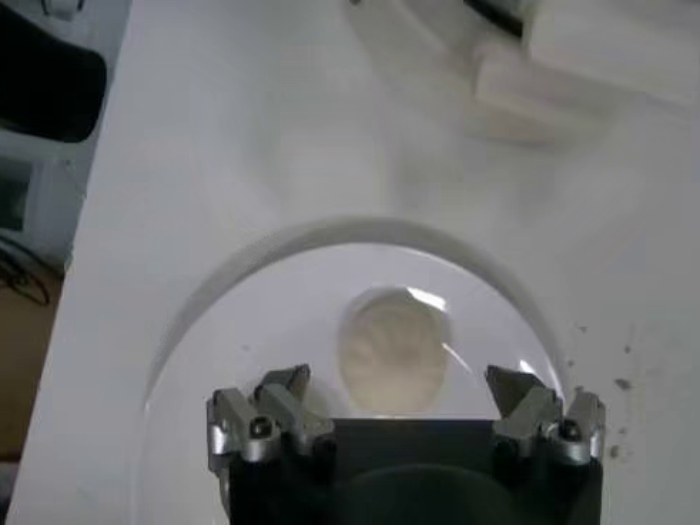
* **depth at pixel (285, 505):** 0.126 m
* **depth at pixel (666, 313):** 0.381 m
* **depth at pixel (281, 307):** 0.337 m
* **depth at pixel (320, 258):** 0.336 m
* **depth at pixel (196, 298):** 0.349 m
